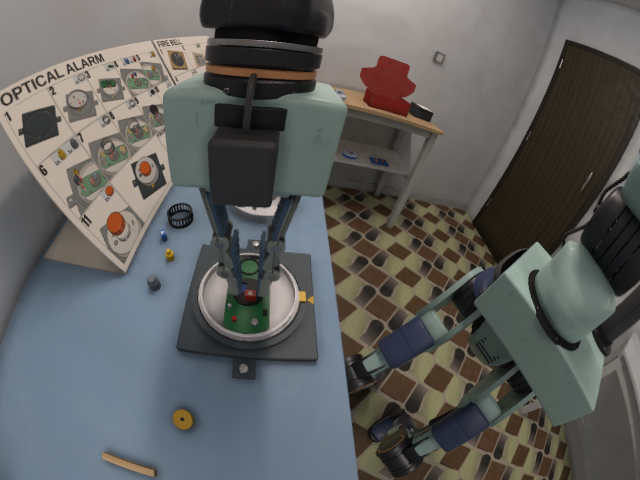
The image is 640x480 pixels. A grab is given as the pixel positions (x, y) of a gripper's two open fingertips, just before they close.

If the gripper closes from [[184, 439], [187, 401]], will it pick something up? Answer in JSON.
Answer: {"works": true}

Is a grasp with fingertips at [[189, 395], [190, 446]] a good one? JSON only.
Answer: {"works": true}

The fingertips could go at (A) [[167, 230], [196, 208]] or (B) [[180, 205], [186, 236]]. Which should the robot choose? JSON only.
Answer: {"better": "A", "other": "blocked"}

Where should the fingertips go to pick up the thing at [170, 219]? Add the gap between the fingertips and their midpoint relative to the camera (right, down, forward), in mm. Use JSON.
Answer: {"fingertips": [[169, 231], [198, 211]], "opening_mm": 60, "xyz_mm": [-210, -30, 342]}

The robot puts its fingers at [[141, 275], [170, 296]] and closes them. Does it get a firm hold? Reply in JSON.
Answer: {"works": true}

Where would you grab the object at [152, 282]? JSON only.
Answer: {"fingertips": [[143, 292], [166, 278]]}

